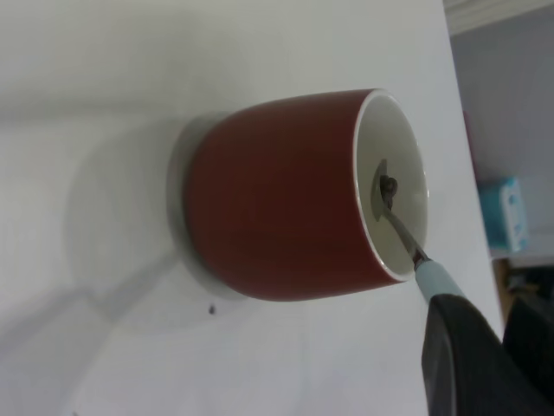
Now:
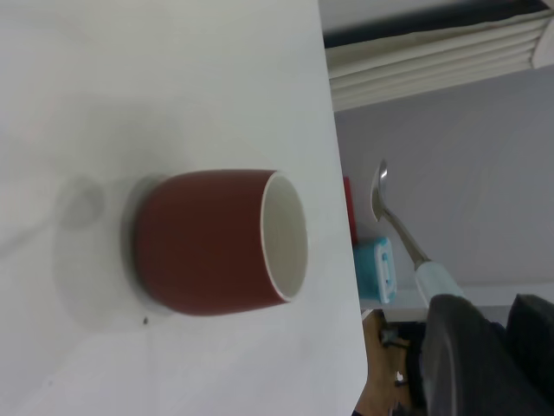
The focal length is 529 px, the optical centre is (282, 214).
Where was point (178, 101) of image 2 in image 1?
[240, 15]
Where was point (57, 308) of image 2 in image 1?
[77, 305]
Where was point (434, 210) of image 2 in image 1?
out of view
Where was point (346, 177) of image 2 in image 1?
[464, 111]
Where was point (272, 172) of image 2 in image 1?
[368, 92]
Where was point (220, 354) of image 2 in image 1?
[318, 339]
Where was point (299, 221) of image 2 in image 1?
[412, 162]
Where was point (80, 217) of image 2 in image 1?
[103, 178]
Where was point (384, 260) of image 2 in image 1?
[512, 203]
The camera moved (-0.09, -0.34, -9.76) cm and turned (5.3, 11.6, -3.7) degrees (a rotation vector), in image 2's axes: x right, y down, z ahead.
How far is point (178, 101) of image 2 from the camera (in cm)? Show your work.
Same point in image 1: (240, 15)
Lens distortion: small
Corrected for the turn = (240, 15) rotated by (-5.3, -11.6, 3.7) degrees = (144, 58)
Disparity in y = 58 - 101 = -43 px
Pixels from centre = 58 - 214 = -156 px
Depth = (focal length × move down - pixels from centre × move ahead) / disparity = (529 × (-0.34) - (-156) × (-9.76)) / (-43) = (-179.86 - 1522.56) / (-43) = -1702.42 / (-43) = 39.6 cm
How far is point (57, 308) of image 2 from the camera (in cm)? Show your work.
Same point in image 1: (77, 305)
Lens distortion: small
Corrected for the turn = (77, 305) rotated by (-5.3, -11.6, 3.7) degrees = (-73, 351)
Disparity in x = -73 - 57 = -130 px
Pixels from centre = -73 - 282 = -355 px
Depth = (focal length × move right - pixels from centre × move ahead) / disparity = (529 × (-0.09) - (-355) × (-9.76)) / (-130) = (-47.61 - 3464.8) / (-130) = -3512.41 / (-130) = 27.0 cm
